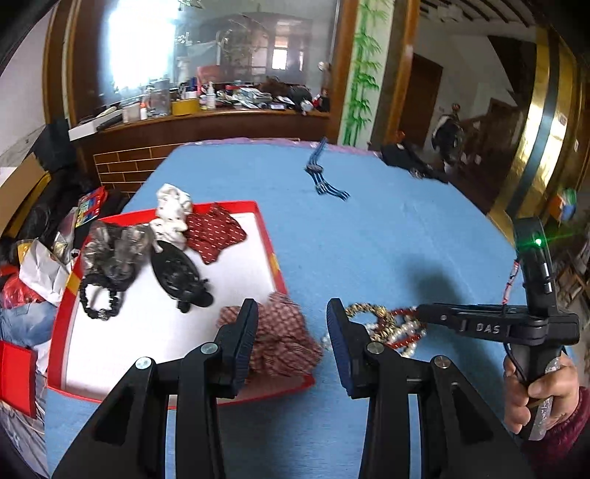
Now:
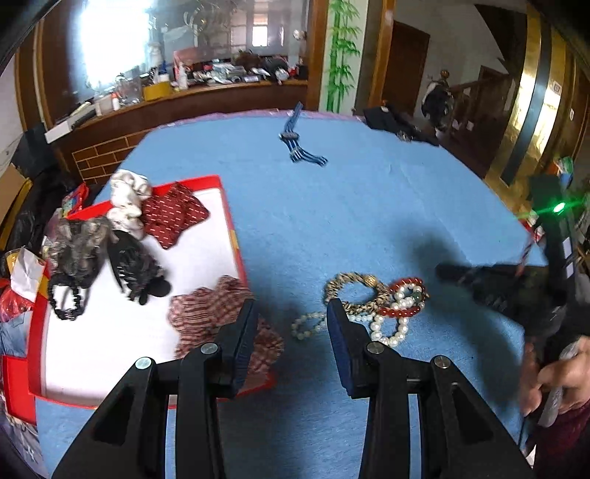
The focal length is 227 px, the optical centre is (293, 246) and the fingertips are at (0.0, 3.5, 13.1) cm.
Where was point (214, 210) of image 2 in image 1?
[250, 233]
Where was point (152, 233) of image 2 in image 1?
[196, 248]
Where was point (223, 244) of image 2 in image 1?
[261, 265]
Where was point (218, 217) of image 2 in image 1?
[255, 240]
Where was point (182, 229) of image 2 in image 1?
[222, 248]
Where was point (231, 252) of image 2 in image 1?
[269, 274]
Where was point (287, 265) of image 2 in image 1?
[317, 288]
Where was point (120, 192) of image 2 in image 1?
[169, 206]
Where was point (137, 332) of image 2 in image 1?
[178, 337]
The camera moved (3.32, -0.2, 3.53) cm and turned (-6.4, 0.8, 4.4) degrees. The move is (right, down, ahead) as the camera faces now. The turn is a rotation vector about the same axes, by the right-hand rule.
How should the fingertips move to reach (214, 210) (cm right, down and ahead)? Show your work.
Match in image 1: (250, 233)
Lens distortion: too large to triangulate
Depth by eye ≈ 27.1 cm
Right of the camera ≈ -9.9 cm
Down from the camera ≈ -4.6 cm
Offset = (right, down, depth) − fingertips = (-9.9, -4.6, 27.1) − (0.0, 3.5, 13.1) = (-9.9, -8.1, 14.0) cm
Is that point where the fingertips would close? no
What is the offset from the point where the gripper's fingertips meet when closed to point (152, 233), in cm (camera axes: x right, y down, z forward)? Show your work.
Match in image 1: (196, 248)
Lens distortion: too large to triangulate
Depth by eye ≈ 20.6 cm
Right of the camera ≈ -14.8 cm
Down from the camera ≈ -1.4 cm
Offset = (right, down, depth) − fingertips = (-14.8, -1.4, 20.6) − (0.0, 3.5, 13.1) = (-14.8, -4.9, 7.5) cm
Is that point where the fingertips would close? no
